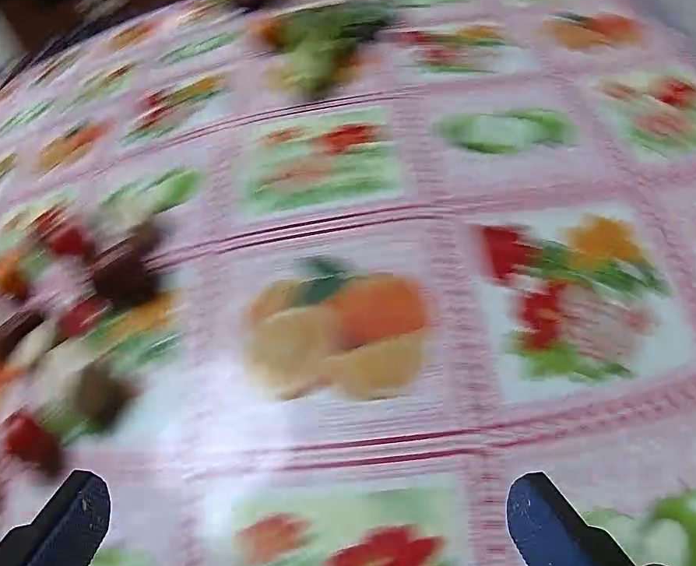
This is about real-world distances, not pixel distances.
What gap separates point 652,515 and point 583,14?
0.414 meters

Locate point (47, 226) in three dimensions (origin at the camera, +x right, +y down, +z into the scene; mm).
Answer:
(-233, -50, 323)

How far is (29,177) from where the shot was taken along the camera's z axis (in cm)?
38.3

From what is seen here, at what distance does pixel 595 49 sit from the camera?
32.2cm

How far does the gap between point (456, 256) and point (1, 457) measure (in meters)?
0.273

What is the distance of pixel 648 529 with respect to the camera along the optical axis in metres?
0.141

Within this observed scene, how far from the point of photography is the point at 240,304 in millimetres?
238

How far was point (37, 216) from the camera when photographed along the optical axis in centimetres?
33.7

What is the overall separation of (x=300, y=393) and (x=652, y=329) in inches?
6.49

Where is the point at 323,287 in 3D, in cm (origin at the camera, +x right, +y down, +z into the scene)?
(-1.2, 0.2, 23.5)

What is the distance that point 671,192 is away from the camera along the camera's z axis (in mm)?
227

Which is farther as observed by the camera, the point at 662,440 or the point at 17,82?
the point at 17,82

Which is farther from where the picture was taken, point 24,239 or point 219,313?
point 24,239

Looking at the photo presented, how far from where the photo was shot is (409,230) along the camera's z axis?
247 mm

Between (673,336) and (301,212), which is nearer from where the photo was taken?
(673,336)

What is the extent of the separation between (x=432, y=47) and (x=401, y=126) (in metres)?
0.119

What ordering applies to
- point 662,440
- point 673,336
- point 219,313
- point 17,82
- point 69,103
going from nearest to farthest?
point 662,440
point 673,336
point 219,313
point 69,103
point 17,82

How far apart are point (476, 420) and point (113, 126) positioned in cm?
39.6

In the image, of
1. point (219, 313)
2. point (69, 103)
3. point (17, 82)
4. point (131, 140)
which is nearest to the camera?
point (219, 313)

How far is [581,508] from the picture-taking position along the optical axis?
15.3 cm

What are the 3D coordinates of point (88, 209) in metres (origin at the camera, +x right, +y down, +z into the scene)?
(-0.192, -0.059, 0.320)

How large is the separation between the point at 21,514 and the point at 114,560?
6.9 cm

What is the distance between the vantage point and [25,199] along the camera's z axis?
35.9 cm
